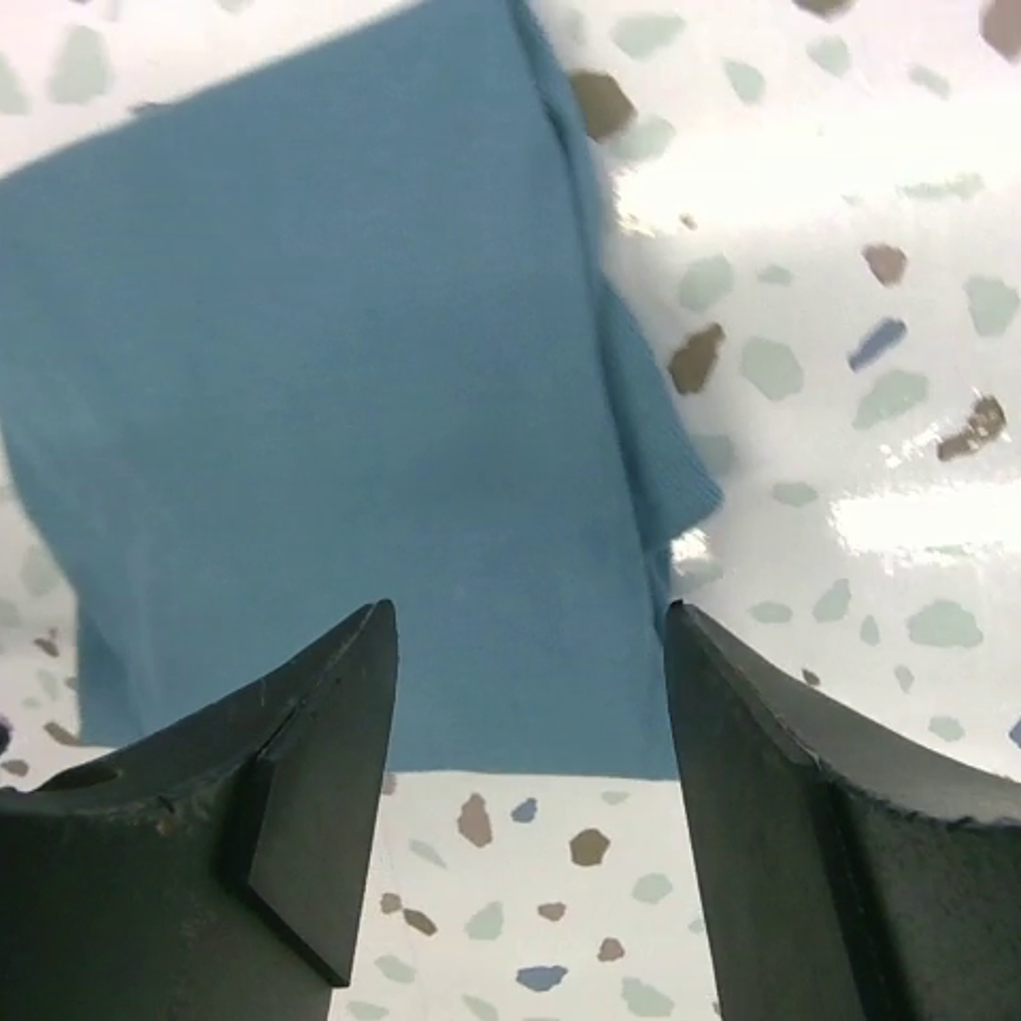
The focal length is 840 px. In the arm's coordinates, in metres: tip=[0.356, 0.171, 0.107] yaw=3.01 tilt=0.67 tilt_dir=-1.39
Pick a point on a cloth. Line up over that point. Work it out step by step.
Cloth: at (309, 352)
Spot straight below the gripper: (605, 514)
Gap right in the image ≈ -0.084 m
Gap up in the image ≈ 0.043 m
Image right, in the arm's axes = (cos(yaw), sin(yaw)) = (cos(3.01), sin(3.01)) = (-0.991, 0.131)
Image up, in the arm's axes = (-sin(yaw), cos(yaw)) = (-0.131, -0.991)
Move = gap right · image right + gap up · image up = -0.084 · (-0.991, 0.131) + 0.043 · (-0.131, -0.991) = (0.078, -0.054) m
New position = tip + move = (0.356, 0.171) + (0.078, -0.054) = (0.434, 0.117) m
Distance to move = √(0.078² + (-0.054)²) = 0.095 m
Lined up to begin with (within 0.02 m)? 0.095 ≥ 0.02, so no
